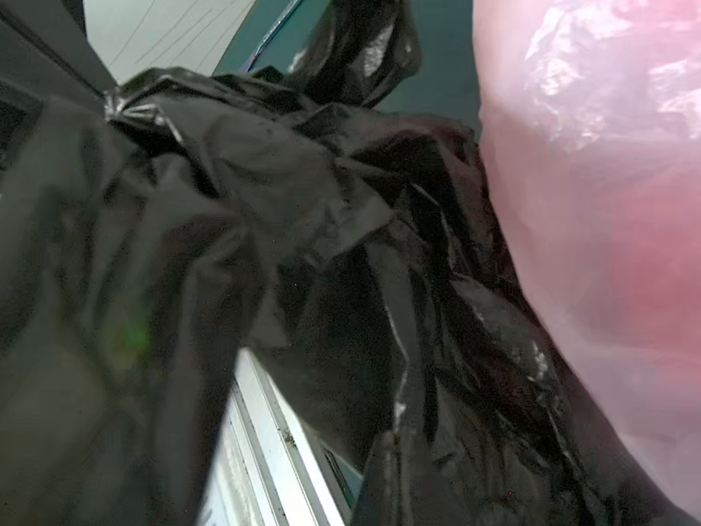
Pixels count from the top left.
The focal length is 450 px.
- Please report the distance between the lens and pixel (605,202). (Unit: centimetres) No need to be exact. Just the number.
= 11
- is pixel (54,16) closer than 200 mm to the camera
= yes
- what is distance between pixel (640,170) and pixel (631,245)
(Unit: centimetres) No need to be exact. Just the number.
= 2
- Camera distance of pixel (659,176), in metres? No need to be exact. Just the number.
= 0.10
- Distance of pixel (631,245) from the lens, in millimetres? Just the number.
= 109
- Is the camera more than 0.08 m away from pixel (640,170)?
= yes
